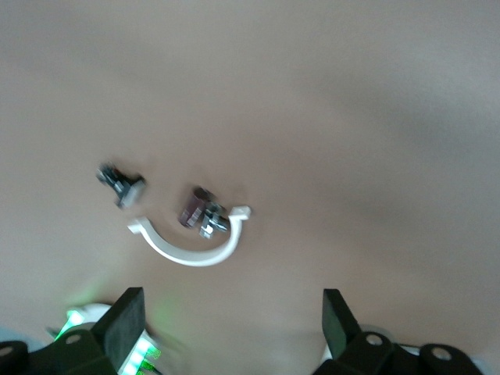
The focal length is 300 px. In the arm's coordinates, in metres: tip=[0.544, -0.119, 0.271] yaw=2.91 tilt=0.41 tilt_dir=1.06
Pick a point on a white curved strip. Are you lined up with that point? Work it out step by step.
White curved strip: at (141, 226)
Spot straight below the gripper: (268, 142)
Gap right in the image ≈ -0.203 m
Gap up in the image ≈ -0.142 m
Image right, in the arm's axes = (cos(yaw), sin(yaw)) = (cos(2.91), sin(2.91)) = (-0.973, 0.230)
Image up, in the arm's axes = (-sin(yaw), cos(yaw)) = (-0.230, -0.973)
Move = gap right · image right + gap up · image up = -0.203 · (-0.973, 0.230) + (-0.142) · (-0.230, -0.973) = (0.230, 0.091) m
New position = tip + move = (0.544, -0.119) + (0.230, 0.091) = (0.774, -0.028) m
Distance to move = √(0.230² + 0.091²) = 0.247 m
Lined up (within 0.02 m)? 0.247 ≥ 0.02, so no
